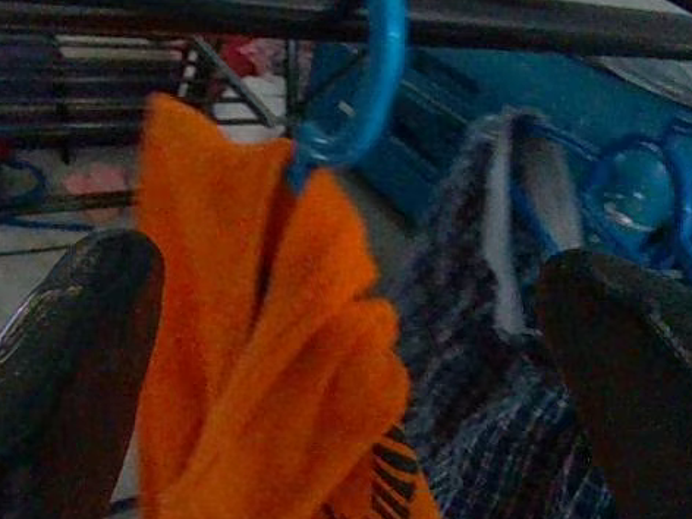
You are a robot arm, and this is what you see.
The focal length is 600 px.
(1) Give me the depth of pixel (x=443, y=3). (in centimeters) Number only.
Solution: 17.2
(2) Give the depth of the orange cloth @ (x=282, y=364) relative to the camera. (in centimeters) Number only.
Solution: 15.6
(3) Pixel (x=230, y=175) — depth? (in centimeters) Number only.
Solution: 16.8
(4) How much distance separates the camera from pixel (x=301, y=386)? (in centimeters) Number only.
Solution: 15.9
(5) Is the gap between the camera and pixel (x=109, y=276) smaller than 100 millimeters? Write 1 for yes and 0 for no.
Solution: 1
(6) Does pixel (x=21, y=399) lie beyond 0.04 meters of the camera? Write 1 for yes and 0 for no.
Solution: 1
